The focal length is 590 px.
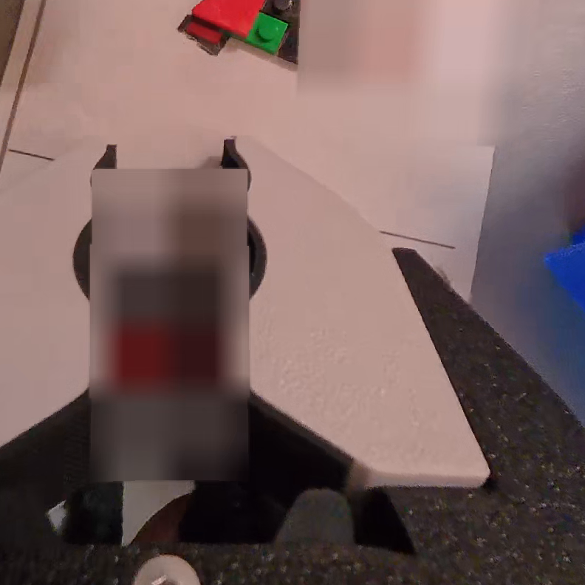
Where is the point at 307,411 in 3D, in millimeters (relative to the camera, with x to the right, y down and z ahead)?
(1, 12, 74)

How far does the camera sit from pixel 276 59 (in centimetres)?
14.8

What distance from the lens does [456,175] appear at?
156mm

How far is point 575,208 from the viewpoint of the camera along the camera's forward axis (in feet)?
0.526

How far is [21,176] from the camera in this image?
141mm

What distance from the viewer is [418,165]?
155 millimetres

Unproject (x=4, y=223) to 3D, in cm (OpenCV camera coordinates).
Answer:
(-4.7, -1.2, 9.0)

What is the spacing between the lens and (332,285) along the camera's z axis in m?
0.090

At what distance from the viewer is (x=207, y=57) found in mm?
146

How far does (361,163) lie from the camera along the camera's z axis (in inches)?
6.02

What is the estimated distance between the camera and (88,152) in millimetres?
109
